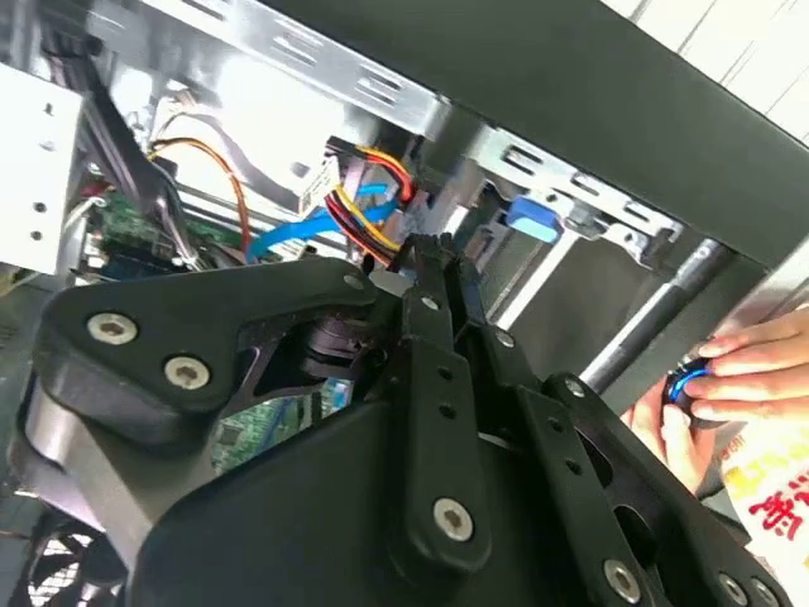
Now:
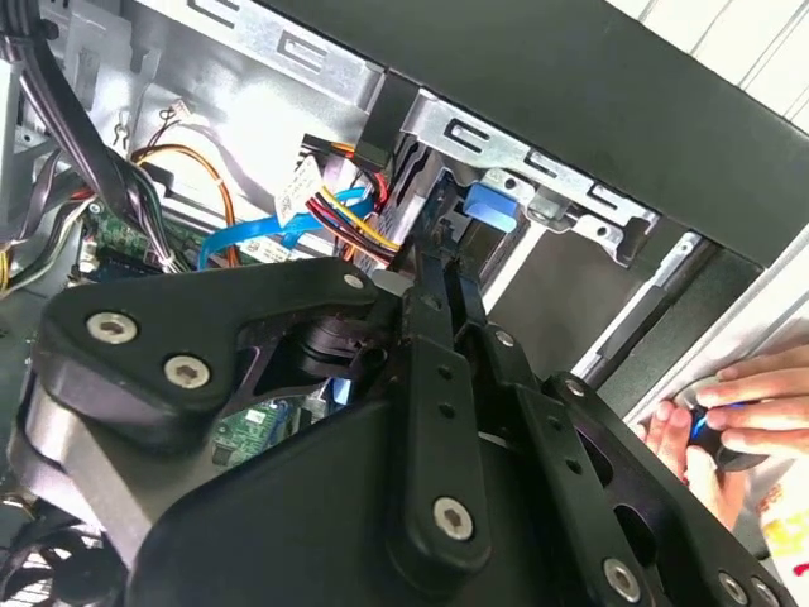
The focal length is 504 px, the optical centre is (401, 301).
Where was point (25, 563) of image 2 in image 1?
[46, 550]
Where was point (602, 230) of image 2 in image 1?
[629, 237]
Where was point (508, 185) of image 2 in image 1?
[550, 199]
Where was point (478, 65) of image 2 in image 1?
[540, 98]
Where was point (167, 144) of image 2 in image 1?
[179, 138]
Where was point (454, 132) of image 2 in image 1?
[510, 156]
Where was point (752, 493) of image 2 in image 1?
[716, 444]
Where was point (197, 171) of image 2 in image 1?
[208, 164]
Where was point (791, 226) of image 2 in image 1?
[798, 234]
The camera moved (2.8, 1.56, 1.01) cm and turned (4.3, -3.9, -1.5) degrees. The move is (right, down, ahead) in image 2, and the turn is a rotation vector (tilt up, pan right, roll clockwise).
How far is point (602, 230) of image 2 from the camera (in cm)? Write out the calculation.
In image 1: (629, 237)
Lens distortion: small
Corrected for the turn = (629, 237) rotated by (-4.3, 3.9, 1.5) degrees = (671, 280)
Disparity in x = 671 - 602 = 69 px
Pixels from centre = 671 - 401 = 270 px
Depth = (focal length * move right - pixels from centre * move ahead) / disparity = (504 * 2.8 - 270 * 1.01) / 69 = (1411.2 - 272.7) / 69 = 1138.5 / 69 = 16.5 cm
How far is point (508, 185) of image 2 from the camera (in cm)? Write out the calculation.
In image 1: (550, 199)
Lens distortion: small
Corrected for the turn = (550, 199) rotated by (-4.3, 3.9, 1.5) degrees = (588, 240)
Disparity in x = 588 - 508 = 80 px
Pixels from centre = 588 - 401 = 187 px
Depth = (focal length * move right - pixels from centre * move ahead) / disparity = (504 * 2.8 - 187 * 1.01) / 80 = (1411.2 - 188.87) / 80 = 1222.33 / 80 = 15.3 cm
